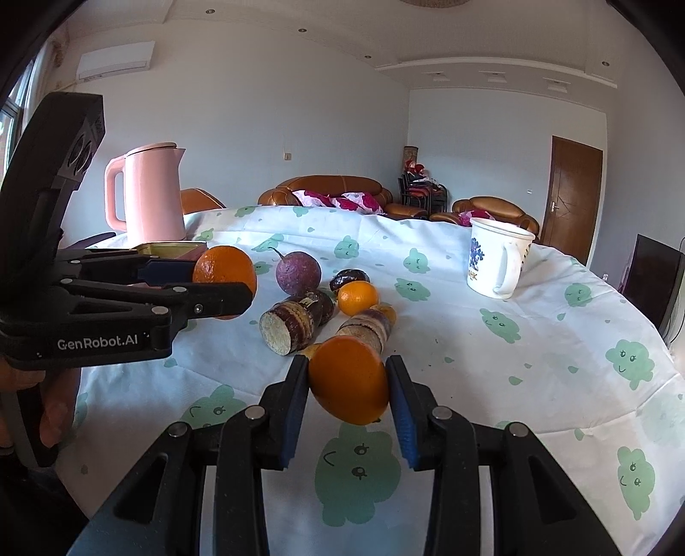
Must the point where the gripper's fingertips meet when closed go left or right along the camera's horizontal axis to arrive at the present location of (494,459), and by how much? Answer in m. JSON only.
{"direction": "right", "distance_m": 0.043}

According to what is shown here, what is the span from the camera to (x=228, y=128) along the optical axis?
2134 millimetres

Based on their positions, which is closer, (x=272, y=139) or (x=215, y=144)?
(x=215, y=144)

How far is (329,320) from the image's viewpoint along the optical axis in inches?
9.78

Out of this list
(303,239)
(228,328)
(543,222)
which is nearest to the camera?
(228,328)

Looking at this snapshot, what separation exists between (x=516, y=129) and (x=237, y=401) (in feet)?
15.108

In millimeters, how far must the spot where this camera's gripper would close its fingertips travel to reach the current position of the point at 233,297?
72

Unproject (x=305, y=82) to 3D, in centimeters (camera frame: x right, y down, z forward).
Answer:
(-50.2, -264.7, 246.5)

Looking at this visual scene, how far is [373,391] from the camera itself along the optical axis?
0.098 metres

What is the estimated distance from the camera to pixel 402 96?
3.681 meters

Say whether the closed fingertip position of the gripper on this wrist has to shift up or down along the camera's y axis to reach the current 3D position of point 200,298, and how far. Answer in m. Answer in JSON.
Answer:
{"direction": "up", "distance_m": 0.035}

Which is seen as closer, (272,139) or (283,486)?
(283,486)

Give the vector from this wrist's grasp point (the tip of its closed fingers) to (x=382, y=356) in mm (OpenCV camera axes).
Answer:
(29, 12, 75)

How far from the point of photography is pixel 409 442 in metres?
0.068

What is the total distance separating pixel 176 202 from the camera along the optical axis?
439 millimetres

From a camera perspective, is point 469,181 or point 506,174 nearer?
point 506,174

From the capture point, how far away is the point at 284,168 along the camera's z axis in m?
2.783

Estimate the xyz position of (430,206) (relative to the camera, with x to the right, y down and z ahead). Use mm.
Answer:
(1325, -1367, 3785)

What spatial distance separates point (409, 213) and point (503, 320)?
11.009 feet

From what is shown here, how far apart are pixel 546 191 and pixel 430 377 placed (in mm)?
4264

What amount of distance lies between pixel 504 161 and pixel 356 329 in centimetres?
437.0

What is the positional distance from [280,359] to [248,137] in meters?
2.933

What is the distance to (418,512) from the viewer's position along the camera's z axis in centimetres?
9.2

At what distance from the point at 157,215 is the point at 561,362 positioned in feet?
2.179

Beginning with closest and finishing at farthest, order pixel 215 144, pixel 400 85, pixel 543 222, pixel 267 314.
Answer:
pixel 267 314 → pixel 215 144 → pixel 543 222 → pixel 400 85

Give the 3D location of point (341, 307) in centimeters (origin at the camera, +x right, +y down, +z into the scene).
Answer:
(-0.4, 1.2, 25.5)

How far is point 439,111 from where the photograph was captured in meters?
3.540
